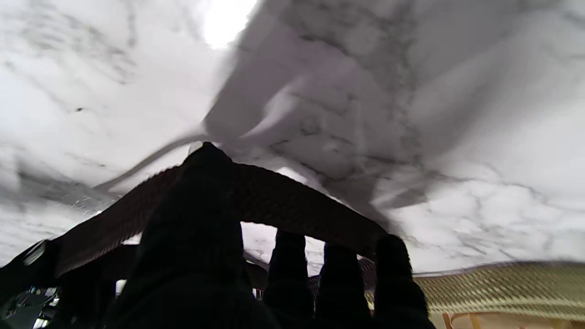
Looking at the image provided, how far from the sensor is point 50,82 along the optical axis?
0.351ft

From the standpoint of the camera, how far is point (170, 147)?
136 mm

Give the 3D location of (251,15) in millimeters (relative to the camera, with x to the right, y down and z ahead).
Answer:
(-11, -49, 76)

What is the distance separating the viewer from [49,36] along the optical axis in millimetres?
89

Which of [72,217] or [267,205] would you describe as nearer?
[267,205]

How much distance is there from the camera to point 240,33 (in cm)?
8.1

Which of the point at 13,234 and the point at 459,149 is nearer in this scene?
the point at 459,149

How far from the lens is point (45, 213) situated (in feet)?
0.827

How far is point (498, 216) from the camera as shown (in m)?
0.156

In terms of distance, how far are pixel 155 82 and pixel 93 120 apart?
51 mm

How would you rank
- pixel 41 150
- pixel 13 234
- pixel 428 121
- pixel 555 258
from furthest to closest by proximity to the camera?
pixel 13 234, pixel 555 258, pixel 41 150, pixel 428 121

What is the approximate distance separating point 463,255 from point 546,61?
0.188 metres

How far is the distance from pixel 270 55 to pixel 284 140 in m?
0.043

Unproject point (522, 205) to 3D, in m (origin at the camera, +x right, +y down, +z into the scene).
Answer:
(0.136, 0.018, 0.143)

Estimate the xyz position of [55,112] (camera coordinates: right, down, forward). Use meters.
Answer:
(-0.115, -0.031, 0.123)

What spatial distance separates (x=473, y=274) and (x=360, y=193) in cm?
17.1

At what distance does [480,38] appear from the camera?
0.241ft

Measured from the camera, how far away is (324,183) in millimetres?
148

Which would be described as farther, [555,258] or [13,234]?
[13,234]

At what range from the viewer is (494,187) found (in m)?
0.132

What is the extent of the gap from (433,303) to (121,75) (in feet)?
1.023

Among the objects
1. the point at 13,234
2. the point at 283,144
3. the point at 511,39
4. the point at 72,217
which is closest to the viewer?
the point at 511,39

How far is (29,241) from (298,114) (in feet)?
1.598
